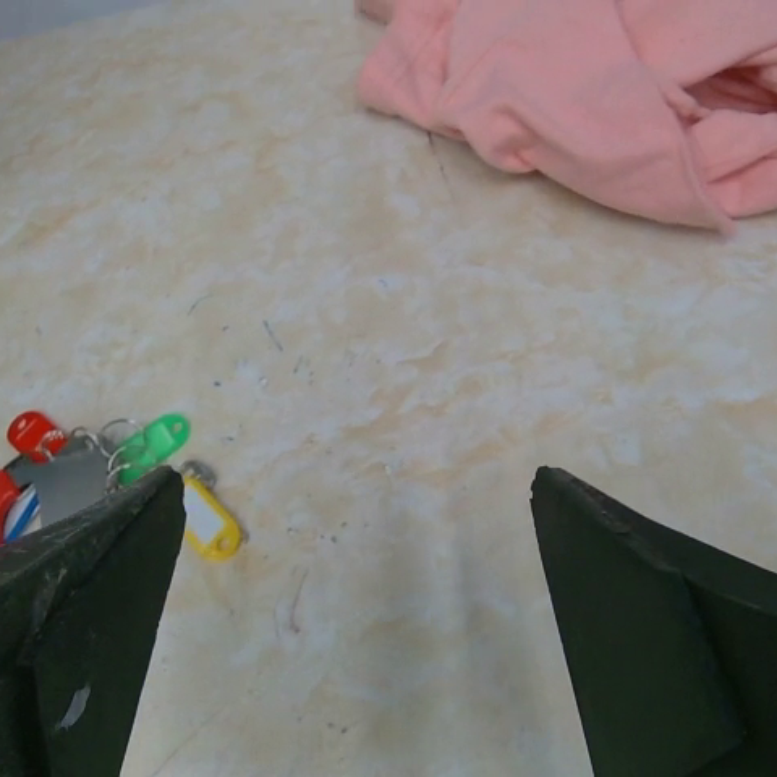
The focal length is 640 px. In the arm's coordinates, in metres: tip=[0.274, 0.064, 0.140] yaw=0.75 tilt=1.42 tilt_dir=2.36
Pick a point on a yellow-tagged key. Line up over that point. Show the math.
Yellow-tagged key: at (211, 530)
Spot straight below the gripper: (432, 604)
Gap right in the picture ≈ -0.100 m
Gap up in the picture ≈ 0.037 m
Picture right, in the arm's axes = (cos(yaw), sin(yaw)) = (cos(0.75), sin(0.75)) = (0.732, 0.682)
Picture up, in the arm's axes = (-sin(yaw), cos(yaw)) = (-0.682, 0.732)
Move = gap right × picture right + gap up × picture up = -0.100 × (0.732, 0.682) + 0.037 × (-0.682, 0.732) = (-0.098, -0.041) m
New position = tip + move = (0.274, 0.064) + (-0.098, -0.041) = (0.176, 0.023) m
Distance to move = √((-0.098)² + (-0.041)²) = 0.106 m
Lined up to begin with (within 0.02 m)? 0.106 ≥ 0.02, so no
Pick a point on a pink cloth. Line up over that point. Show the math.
Pink cloth: at (679, 112)
Spot straight below the gripper: (432, 604)
Gap right in the picture ≈ 0.136 m
Gap up in the picture ≈ 0.218 m
Picture right, in the arm's axes = (cos(yaw), sin(yaw)) = (cos(0.75), sin(0.75)) = (0.732, 0.682)
Picture up, in the arm's axes = (-sin(yaw), cos(yaw)) = (-0.682, 0.732)
Move = gap right × picture right + gap up × picture up = 0.136 × (0.732, 0.682) + 0.218 × (-0.682, 0.732) = (-0.049, 0.252) m
New position = tip + move = (0.274, 0.064) + (-0.049, 0.252) = (0.225, 0.316) m
Distance to move = √((-0.049)² + 0.252²) = 0.257 m
Lined up to begin with (within 0.02 m)? 0.257 ≥ 0.02, so no
